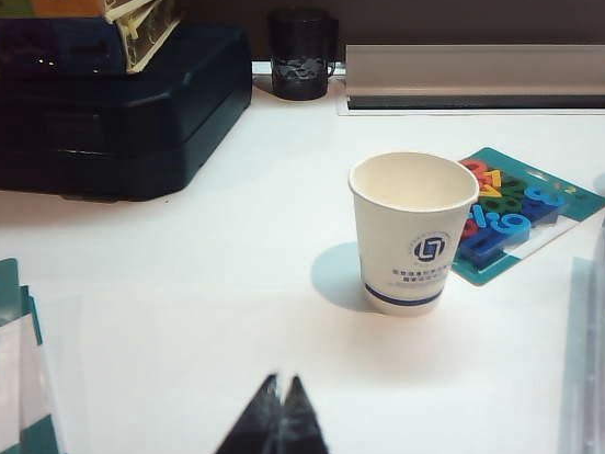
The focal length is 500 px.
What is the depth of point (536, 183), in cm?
45.4
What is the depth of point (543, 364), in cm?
28.3
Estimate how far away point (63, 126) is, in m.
0.395
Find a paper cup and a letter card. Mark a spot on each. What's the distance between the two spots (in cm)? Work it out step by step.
Paper cup: at (412, 230), depth ≈ 27.0 cm
Letter card: at (518, 214), depth ≈ 39.6 cm
Difference in the image plane ≈ 10.5 cm
Depth difference = 39.6 − 27.0 = 12.6 cm
Total distance = √(difference in the image plane² + depth difference²) = √(10.5² + 12.6²) = 16.4 cm
